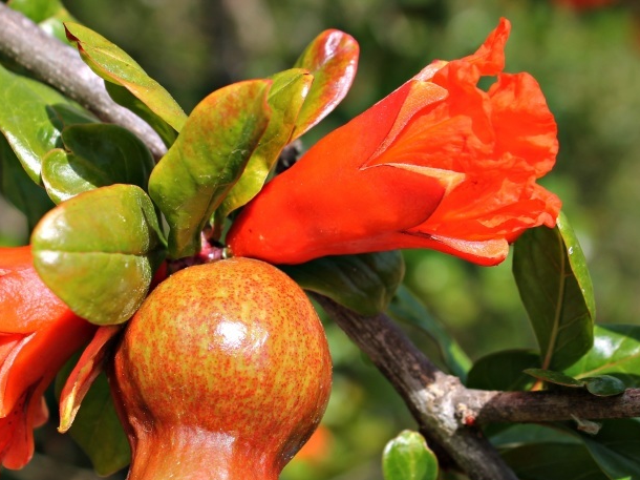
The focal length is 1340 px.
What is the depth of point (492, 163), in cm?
19.9
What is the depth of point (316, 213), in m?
0.20
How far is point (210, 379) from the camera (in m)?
0.19
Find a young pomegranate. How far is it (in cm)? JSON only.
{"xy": [207, 465], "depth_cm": 18.9}
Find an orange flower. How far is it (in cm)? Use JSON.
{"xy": [418, 171], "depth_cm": 18.9}
